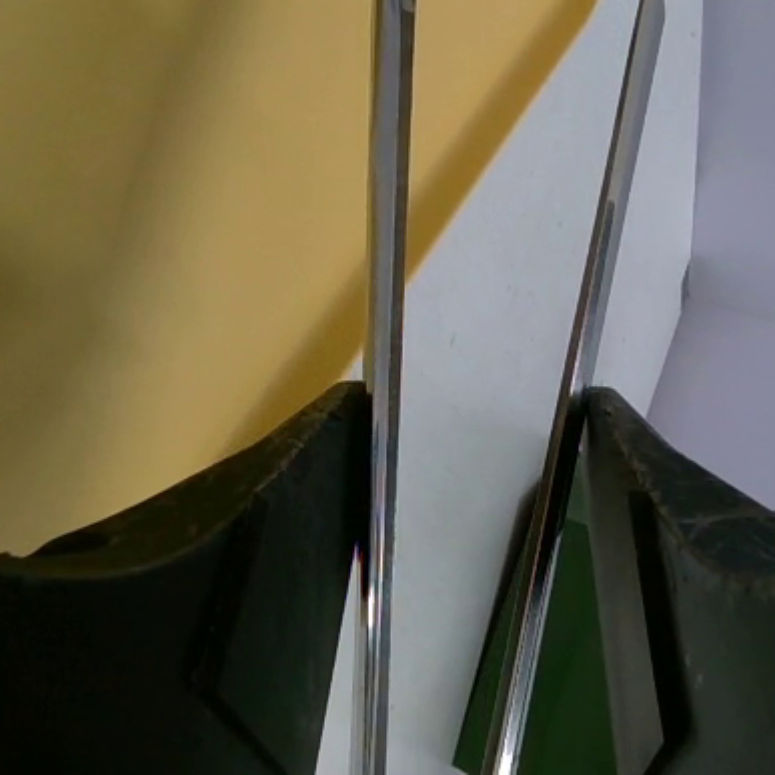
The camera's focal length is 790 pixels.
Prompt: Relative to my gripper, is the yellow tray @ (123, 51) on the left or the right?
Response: left

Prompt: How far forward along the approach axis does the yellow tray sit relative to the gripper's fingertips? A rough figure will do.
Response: 0.04 m

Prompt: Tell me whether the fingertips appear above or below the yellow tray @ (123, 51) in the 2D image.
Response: below

